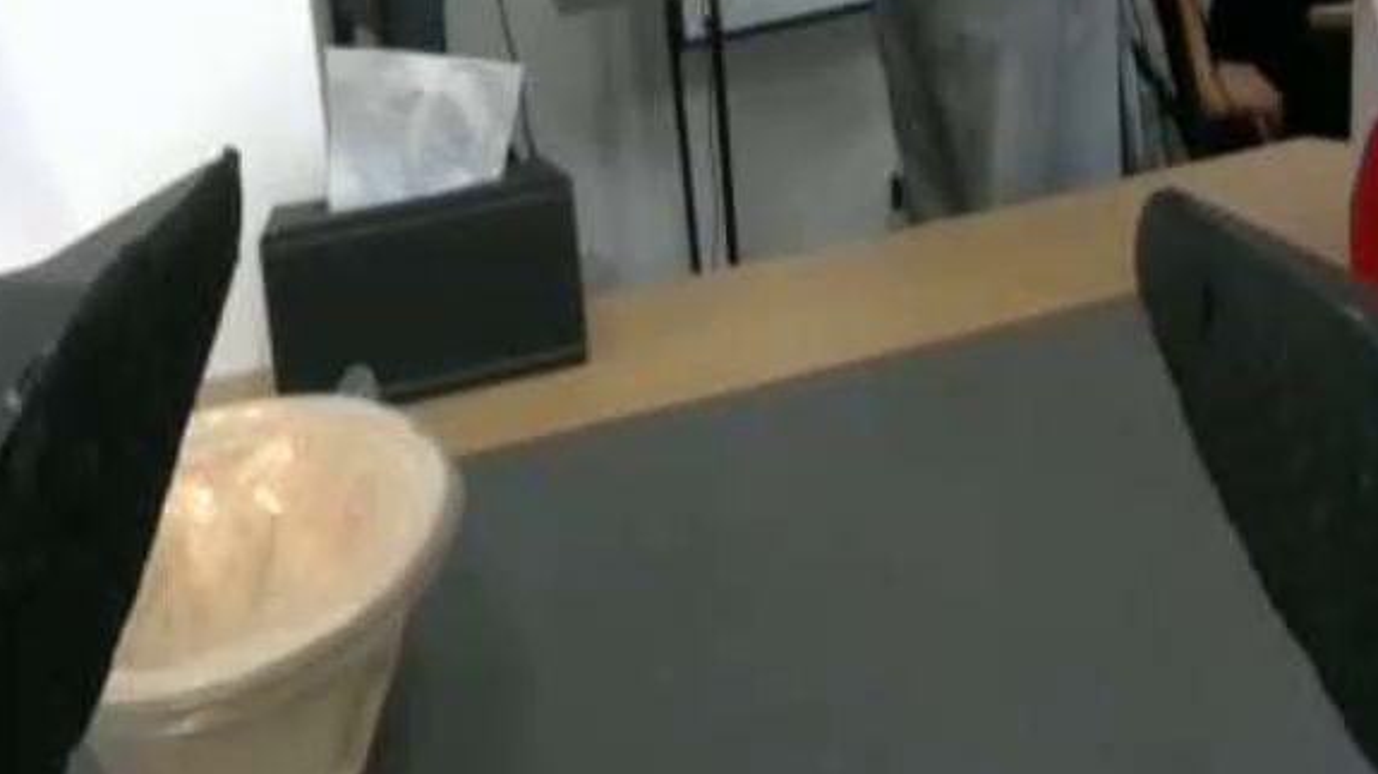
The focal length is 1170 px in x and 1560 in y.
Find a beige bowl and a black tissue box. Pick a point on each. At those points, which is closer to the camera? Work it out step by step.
Beige bowl: at (312, 509), depth ≈ 46.5 cm
Black tissue box: at (442, 293), depth ≈ 73.8 cm
Comparison: 46.5 < 73.8
Closer to the camera: beige bowl
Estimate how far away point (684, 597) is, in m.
0.468
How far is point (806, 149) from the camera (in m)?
3.182
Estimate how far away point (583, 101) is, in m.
3.140
